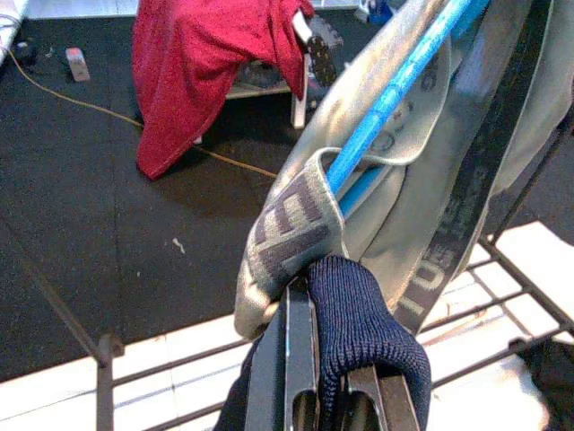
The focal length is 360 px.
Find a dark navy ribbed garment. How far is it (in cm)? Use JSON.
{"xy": [361, 336], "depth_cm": 7.0}
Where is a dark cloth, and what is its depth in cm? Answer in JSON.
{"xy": [549, 359], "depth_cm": 82.1}
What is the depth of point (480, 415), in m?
0.821
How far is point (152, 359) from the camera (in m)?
0.851
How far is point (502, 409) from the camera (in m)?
0.833
